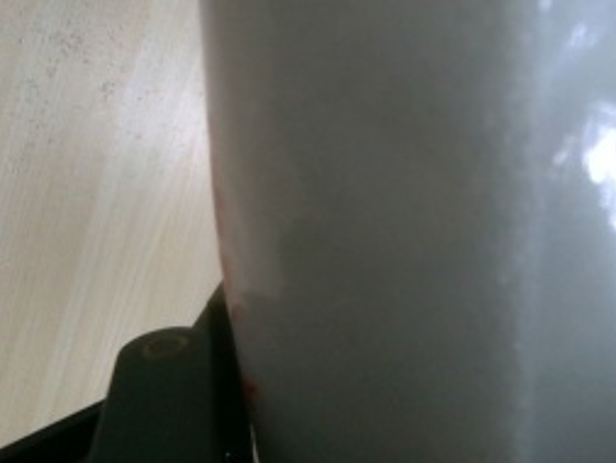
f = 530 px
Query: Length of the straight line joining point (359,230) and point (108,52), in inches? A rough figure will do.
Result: about 7 in
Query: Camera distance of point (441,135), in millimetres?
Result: about 51 mm
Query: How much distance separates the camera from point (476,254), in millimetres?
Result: about 54 mm
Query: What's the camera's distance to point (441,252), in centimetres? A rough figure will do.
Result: about 5 cm
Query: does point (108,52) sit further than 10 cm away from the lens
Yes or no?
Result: yes
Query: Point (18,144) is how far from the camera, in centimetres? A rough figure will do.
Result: about 19 cm
